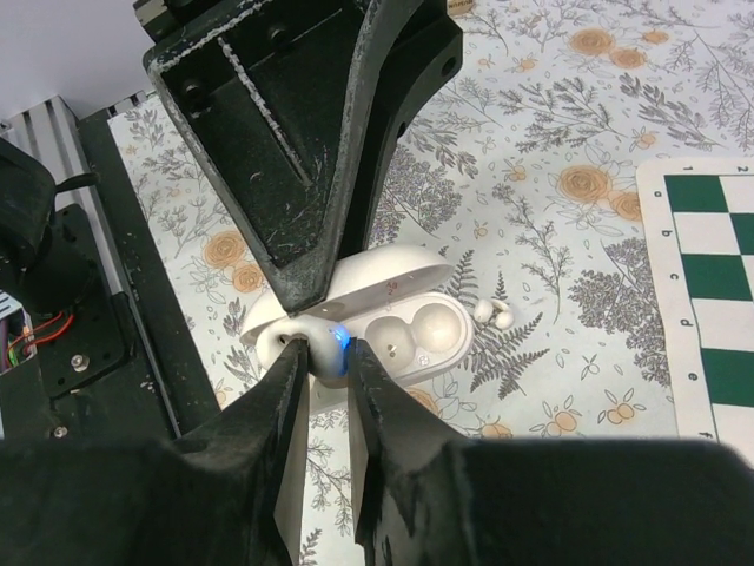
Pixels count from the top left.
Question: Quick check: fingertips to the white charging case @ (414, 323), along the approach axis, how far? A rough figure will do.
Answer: 0.01 meters.

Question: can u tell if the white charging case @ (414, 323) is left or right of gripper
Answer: Right.

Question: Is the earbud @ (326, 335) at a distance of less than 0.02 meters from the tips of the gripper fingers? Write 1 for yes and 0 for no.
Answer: 1

